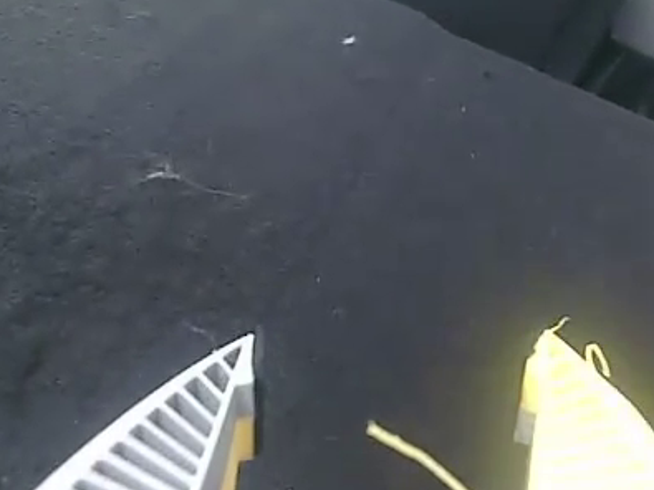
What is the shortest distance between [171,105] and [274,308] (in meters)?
0.112

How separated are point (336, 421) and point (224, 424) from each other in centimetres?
12.7

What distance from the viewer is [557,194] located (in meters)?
0.347

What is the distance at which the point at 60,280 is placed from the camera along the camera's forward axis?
0.246 meters

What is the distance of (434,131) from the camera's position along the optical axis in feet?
1.167

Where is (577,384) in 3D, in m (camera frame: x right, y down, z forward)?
(0.040, 0.023, 0.120)

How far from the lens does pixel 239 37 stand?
0.369m

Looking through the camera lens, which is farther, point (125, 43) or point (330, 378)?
point (125, 43)

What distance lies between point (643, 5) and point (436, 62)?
22.99 inches

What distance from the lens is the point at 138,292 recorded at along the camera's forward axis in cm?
25.0

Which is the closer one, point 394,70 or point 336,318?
point 336,318

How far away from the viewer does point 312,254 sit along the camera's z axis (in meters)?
0.281

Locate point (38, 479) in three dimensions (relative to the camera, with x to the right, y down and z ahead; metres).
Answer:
(-0.076, 0.062, 0.200)

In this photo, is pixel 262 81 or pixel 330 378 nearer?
pixel 330 378

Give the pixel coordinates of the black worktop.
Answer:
[85, 113]

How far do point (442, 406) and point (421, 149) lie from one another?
13.6 centimetres

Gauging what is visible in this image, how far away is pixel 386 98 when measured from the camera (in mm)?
365

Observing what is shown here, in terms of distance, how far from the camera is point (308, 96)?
350 millimetres
